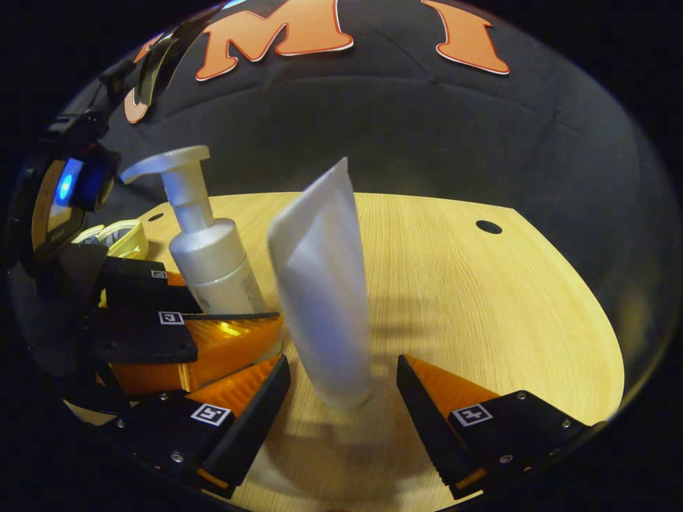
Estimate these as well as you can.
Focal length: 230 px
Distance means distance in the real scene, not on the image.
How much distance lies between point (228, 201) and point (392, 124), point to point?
45.0 cm.
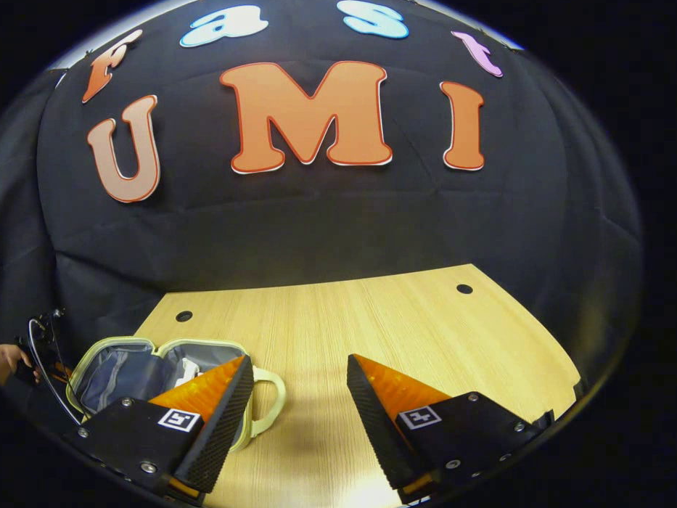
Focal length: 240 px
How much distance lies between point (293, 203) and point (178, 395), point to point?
50.3 cm.
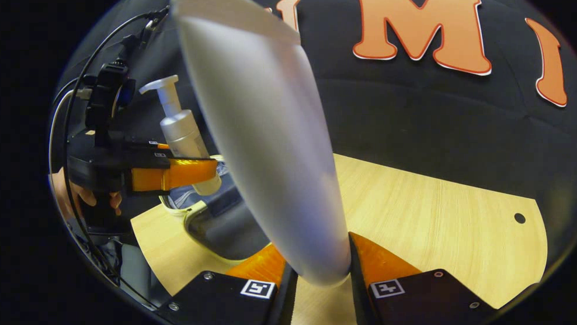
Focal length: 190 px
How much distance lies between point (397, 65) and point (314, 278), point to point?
54.0 cm.
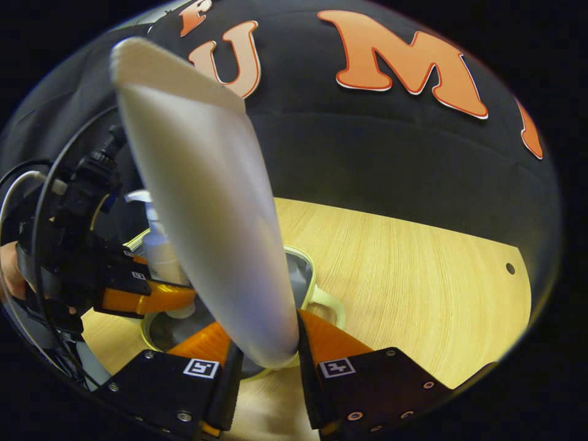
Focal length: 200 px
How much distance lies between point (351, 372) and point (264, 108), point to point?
61.4 cm.
